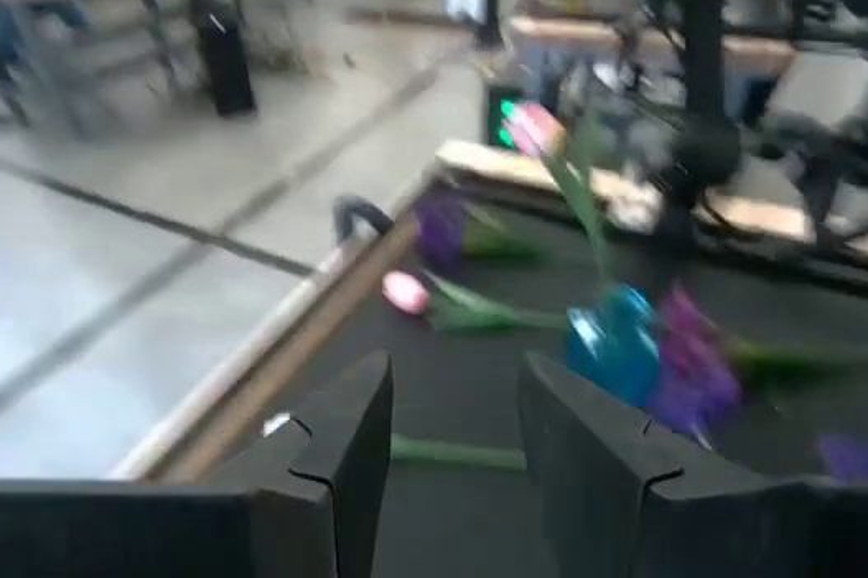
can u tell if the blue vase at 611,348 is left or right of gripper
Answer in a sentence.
Relative to the end effector, the blue vase at 611,348 falls on the right.
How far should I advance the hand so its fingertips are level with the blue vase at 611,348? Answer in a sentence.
The approach-axis offset between the TCP and the blue vase at 611,348 is 33.9 cm.
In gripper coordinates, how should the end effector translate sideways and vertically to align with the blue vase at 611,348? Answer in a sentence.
The alignment correction needed for the blue vase at 611,348 in gripper coordinates is 16.9 cm to the right and 16.2 cm down.
